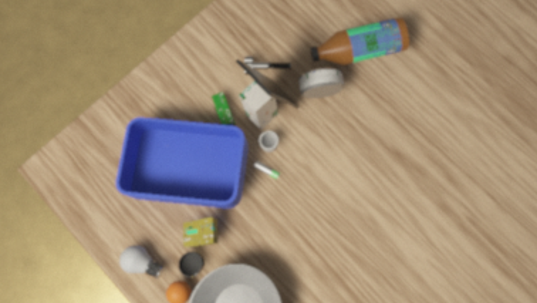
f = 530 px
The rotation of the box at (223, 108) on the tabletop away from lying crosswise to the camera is 69°.
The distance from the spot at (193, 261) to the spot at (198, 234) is 55 millimeters.
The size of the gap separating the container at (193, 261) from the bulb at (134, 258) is 24 millimeters.
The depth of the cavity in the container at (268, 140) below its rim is 27 millimeters.
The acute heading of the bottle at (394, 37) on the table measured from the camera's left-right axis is 13°.
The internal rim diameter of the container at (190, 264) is 40 millimeters.
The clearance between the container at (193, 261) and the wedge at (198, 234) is 10 millimeters.
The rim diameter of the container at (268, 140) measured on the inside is 31 millimeters.
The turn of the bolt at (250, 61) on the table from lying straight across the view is 2°.
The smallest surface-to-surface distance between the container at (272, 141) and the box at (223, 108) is 60 millimeters.
